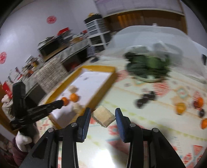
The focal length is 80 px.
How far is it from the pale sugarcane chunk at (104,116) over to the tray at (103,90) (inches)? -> 6.7 inches
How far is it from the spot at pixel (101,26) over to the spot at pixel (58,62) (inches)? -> 39.9 inches
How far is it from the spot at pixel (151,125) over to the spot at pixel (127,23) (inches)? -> 64.8 inches
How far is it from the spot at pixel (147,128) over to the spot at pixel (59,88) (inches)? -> 16.0 inches
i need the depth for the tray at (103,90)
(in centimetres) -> 27.6 centimetres
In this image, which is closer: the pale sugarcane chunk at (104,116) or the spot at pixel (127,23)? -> The pale sugarcane chunk at (104,116)
